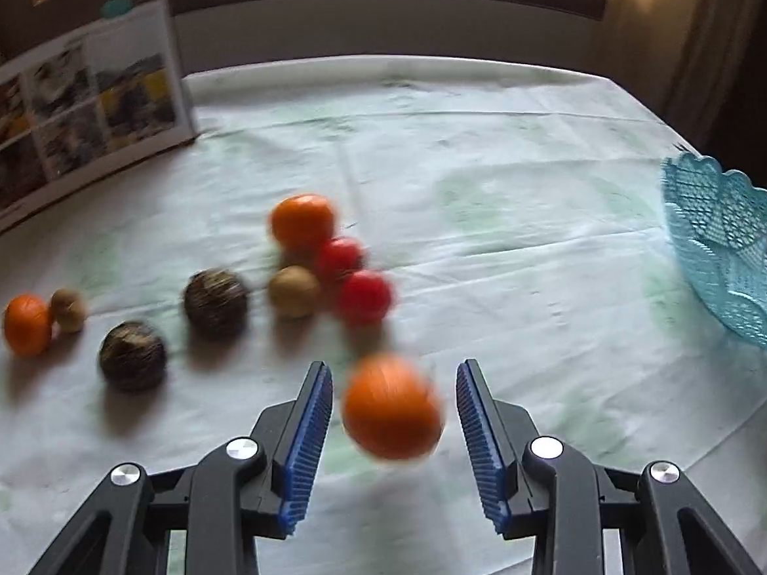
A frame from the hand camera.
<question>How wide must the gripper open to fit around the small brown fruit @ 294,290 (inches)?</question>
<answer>Looks like 1 inch.</answer>
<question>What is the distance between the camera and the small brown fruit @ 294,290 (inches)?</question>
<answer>The camera is 8 inches from the small brown fruit @ 294,290.</answer>
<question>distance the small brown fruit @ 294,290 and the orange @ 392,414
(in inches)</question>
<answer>Roughly 4 inches in a straight line.</answer>
